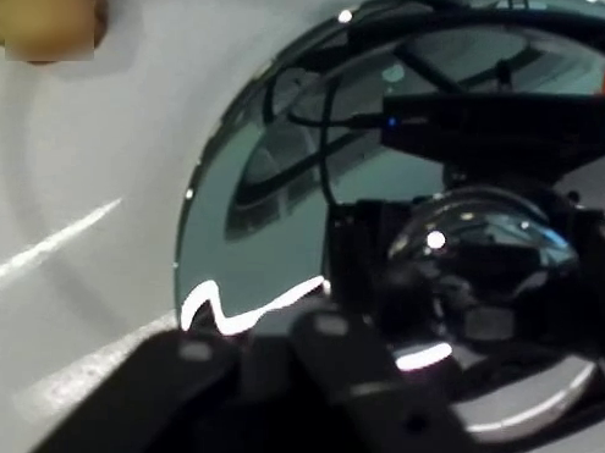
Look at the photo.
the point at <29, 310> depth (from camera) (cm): 21.2
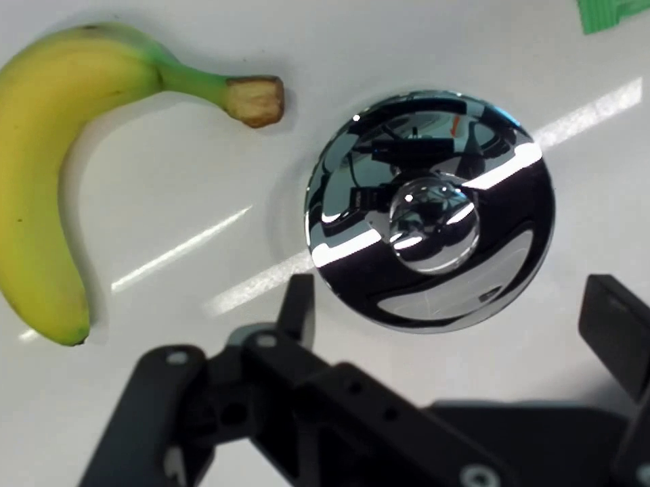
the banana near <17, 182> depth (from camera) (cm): 25.1
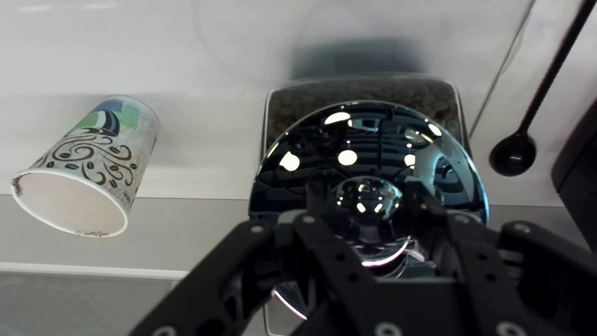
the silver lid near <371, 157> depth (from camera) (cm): 17.7
